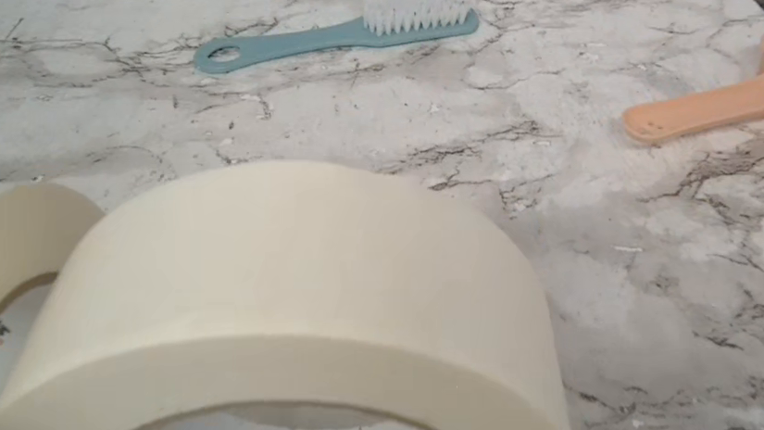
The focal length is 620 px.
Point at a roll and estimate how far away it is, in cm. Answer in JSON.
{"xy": [295, 316], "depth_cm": 8.9}
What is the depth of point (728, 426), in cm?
20.0
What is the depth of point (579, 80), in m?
0.343
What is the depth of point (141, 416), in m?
0.094
